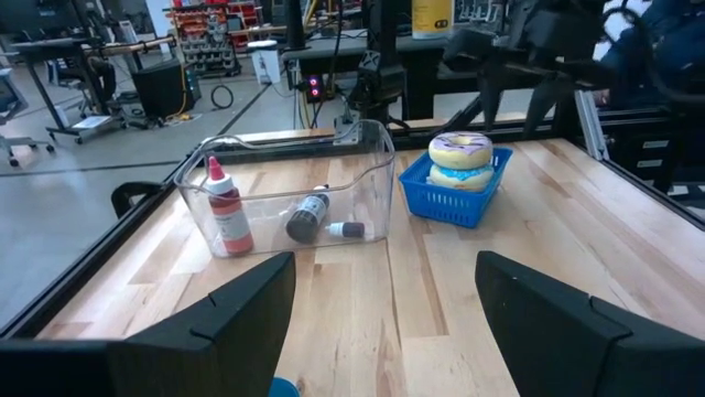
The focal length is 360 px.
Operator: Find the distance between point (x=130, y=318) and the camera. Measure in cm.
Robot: 36.4 cm
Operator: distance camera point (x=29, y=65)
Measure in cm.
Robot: 347.2 cm
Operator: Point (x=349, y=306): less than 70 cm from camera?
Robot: Yes
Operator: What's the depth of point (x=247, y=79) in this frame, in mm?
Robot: 5266 mm
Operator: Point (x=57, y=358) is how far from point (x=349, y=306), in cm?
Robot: 33.2 cm
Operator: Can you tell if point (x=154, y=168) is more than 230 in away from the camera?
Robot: No
